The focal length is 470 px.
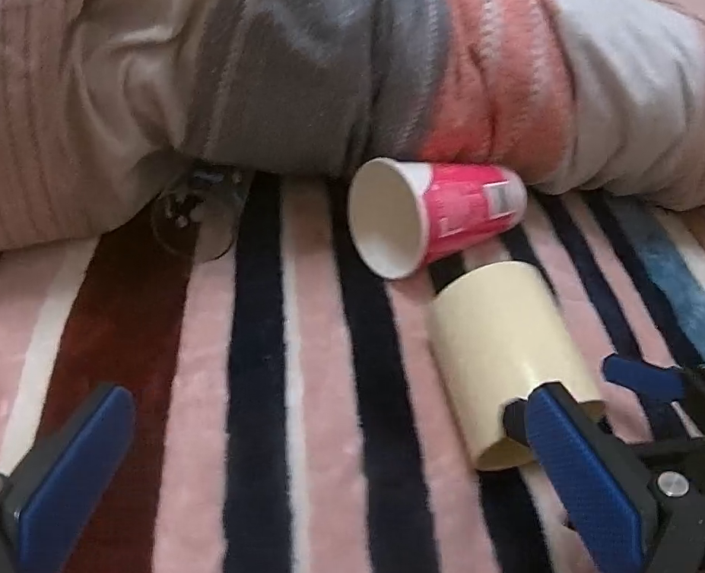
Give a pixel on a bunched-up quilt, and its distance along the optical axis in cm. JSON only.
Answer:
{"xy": [181, 25], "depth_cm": 21.1}

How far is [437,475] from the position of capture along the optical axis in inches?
9.46

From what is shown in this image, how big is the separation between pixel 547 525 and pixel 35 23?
1.262 feet

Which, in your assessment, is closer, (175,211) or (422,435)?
(422,435)

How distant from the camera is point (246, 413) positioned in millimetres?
246

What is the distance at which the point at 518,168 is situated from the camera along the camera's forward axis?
36.4 cm

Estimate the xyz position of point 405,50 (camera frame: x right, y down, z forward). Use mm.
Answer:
(36, -152, 274)

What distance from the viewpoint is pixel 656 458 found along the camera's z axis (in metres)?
0.140

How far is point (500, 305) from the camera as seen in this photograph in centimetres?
24.7

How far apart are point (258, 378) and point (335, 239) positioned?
13.4cm

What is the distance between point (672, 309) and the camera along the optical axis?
0.356 metres

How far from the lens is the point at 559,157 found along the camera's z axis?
34.6 centimetres

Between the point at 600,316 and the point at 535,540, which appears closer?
the point at 535,540

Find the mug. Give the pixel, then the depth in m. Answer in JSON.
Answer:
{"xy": [508, 344], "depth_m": 0.233}

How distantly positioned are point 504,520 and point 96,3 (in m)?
0.366

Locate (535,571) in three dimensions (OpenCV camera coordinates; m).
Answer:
(0.101, 0.157, 0.207)

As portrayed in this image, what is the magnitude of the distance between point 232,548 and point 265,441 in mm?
62

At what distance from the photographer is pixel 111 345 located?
0.254 metres

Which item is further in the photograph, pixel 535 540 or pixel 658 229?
pixel 658 229
